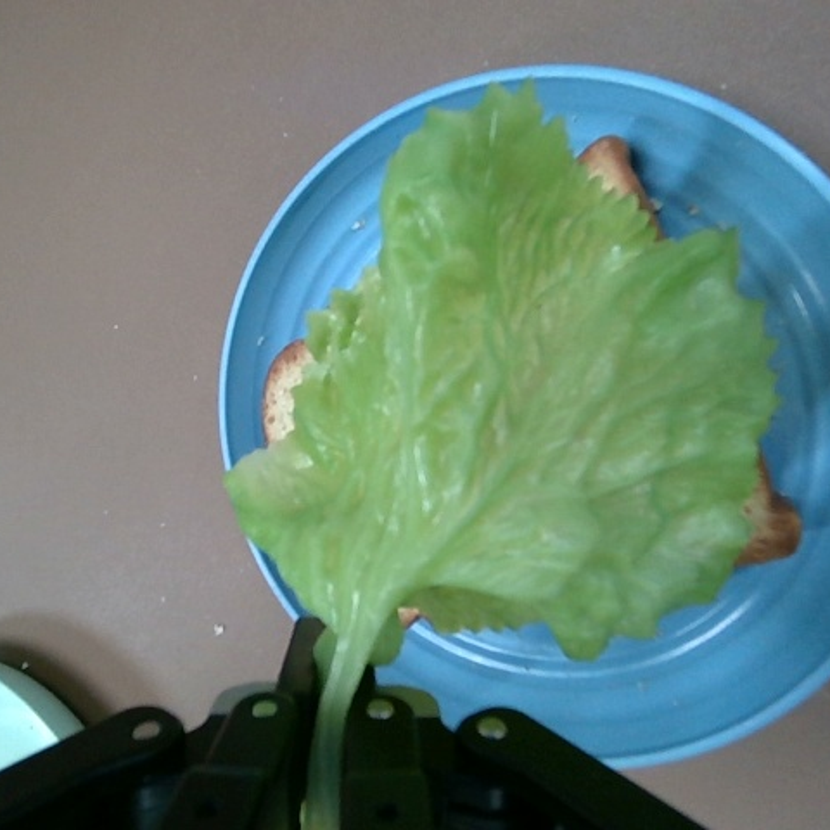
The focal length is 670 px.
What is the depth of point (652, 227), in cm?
11.7
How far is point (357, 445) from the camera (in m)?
0.120
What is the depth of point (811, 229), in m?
0.156
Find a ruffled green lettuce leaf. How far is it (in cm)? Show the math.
Position in the image: (528, 415)
Edges: (229, 495), (742, 294)
Apparent span = √((742 - 229)² + (495 - 294)²) = 551 px
Physical span ≈ 10.2 cm
Distance from the camera = focal length · physical span / apparent span = 670 · 10.2 / 551 = 12.4 cm
